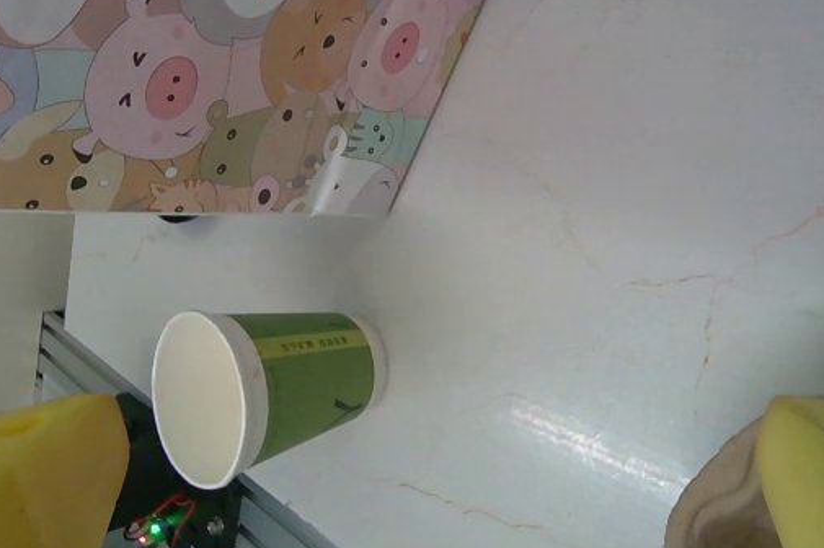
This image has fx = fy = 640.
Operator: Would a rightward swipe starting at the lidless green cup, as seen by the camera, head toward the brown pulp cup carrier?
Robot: yes
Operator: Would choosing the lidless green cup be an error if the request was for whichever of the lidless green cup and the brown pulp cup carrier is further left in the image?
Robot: no
